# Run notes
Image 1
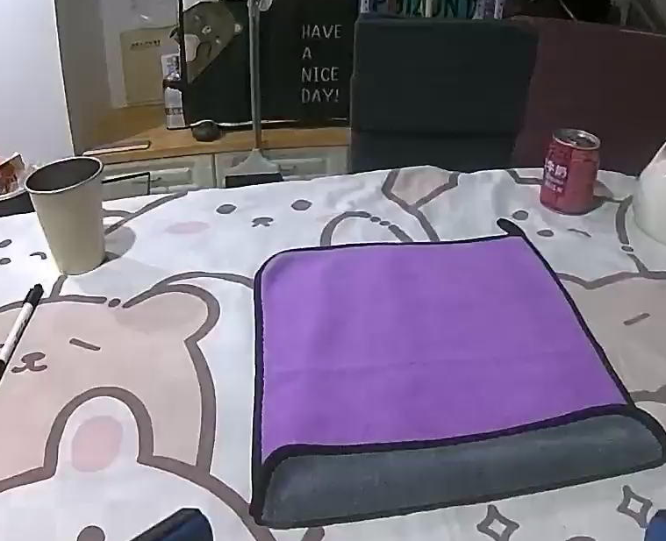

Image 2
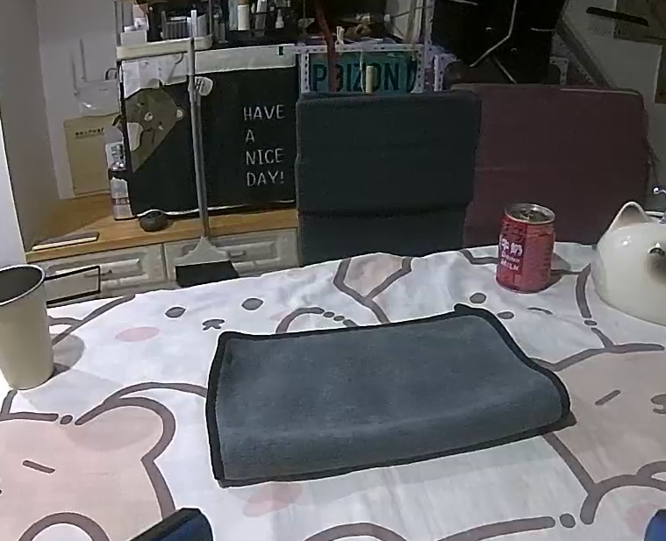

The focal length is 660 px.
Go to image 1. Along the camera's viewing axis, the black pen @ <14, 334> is 0.56 meters out.
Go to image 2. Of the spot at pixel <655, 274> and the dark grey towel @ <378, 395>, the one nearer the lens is the dark grey towel @ <378, 395>.
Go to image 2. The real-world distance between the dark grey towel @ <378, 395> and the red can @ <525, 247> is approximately 0.27 meters.
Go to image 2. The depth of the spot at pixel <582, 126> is 2.09 meters.
